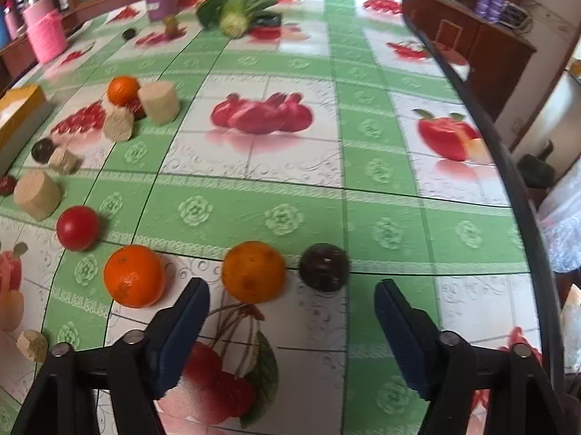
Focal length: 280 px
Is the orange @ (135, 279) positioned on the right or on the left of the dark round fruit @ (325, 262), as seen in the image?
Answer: left
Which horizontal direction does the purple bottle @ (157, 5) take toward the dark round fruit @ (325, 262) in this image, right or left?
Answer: right
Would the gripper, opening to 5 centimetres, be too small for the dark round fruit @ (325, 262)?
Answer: No
